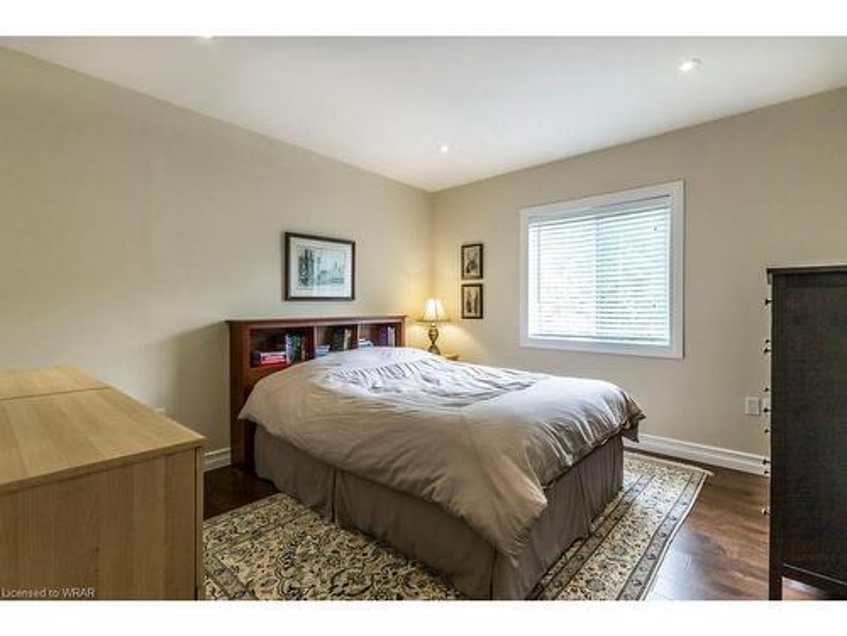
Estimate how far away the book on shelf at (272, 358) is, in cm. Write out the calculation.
Edge pixels: (252, 358), (287, 358)
True size ≈ 26.5 cm
Apparent size = 287 - 252 = 35 px
Focal length ≈ 410 px
Depth = focal length · true size / apparent size = 410 · 26.5 / 35 = 310.4 cm
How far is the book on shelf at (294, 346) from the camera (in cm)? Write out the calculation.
Edge pixels: (295, 333), (295, 363)
True size ≈ 23.7 cm
Apparent size = 363 - 333 = 30 px
Depth = focal length · true size / apparent size = 410 · 23.7 / 30 = 323.9 cm
